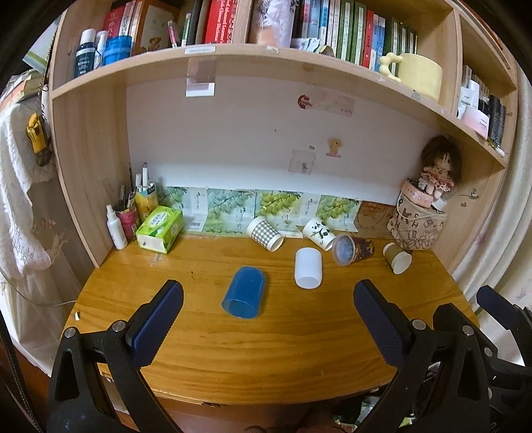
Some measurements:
The width of the white cup at pixel (308, 268) is 6.4cm.
Along the camera's viewing axis, the desk at pixel (266, 350) is 32.2cm out.
Of the two, the white cup at pixel (308, 268) and the blue cup at pixel (244, 292), the farther is the white cup.
